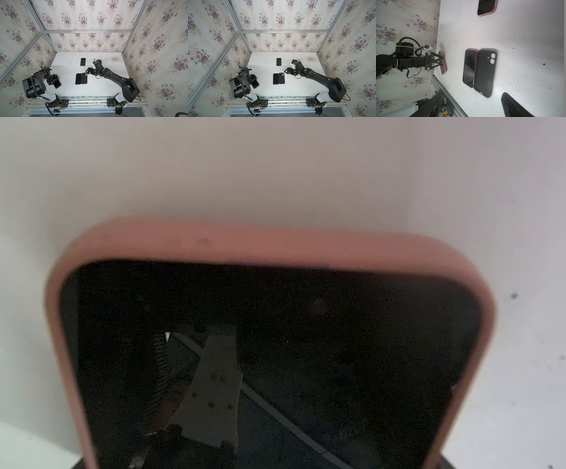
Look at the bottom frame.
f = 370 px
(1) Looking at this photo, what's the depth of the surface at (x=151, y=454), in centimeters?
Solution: 8.4 centimeters
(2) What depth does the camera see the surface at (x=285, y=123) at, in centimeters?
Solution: 6.2 centimeters
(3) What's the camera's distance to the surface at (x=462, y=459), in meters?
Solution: 0.130 meters
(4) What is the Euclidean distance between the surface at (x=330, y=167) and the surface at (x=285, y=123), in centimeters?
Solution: 1.2 centimeters
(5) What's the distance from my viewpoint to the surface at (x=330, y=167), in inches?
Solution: 2.7 inches
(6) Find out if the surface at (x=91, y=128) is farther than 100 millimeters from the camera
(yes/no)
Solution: No
